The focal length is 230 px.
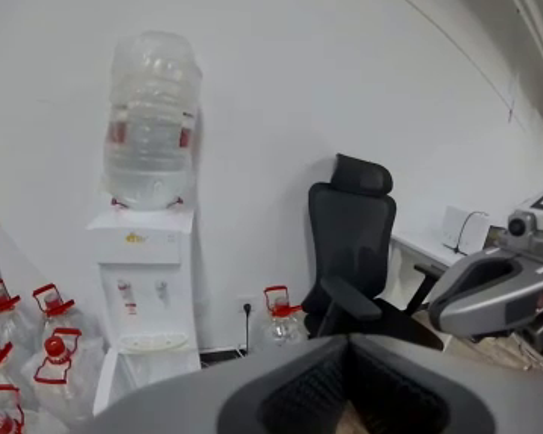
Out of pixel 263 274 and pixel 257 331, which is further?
pixel 263 274

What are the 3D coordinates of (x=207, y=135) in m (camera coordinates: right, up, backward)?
(-0.251, 0.310, -0.881)

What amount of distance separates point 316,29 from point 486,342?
8.098 ft

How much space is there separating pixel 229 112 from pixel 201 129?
0.121 m

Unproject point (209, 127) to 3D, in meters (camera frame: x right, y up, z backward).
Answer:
(-0.246, 0.338, -0.874)

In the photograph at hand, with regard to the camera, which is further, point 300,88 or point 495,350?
point 495,350

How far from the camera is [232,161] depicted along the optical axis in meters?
0.932

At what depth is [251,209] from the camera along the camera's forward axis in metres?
1.005

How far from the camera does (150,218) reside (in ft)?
2.238

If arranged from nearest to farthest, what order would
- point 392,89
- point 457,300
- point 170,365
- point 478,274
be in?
point 457,300, point 478,274, point 170,365, point 392,89

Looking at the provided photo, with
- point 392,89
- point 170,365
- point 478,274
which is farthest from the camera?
point 392,89

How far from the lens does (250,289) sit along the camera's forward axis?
1.105m

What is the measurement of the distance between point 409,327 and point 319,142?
95.7 centimetres

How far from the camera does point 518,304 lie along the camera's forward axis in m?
0.085

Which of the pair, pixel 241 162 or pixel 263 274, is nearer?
pixel 241 162

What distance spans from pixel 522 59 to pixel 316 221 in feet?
10.358

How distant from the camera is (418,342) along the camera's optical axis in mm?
744

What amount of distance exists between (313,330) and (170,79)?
1.039 metres

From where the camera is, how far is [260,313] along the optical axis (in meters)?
1.152

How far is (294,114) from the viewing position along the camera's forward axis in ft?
3.075

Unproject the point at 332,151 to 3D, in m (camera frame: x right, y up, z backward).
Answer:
(0.272, 0.309, -1.023)

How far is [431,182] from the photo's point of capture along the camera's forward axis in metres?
1.231

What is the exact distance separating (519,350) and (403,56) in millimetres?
2445
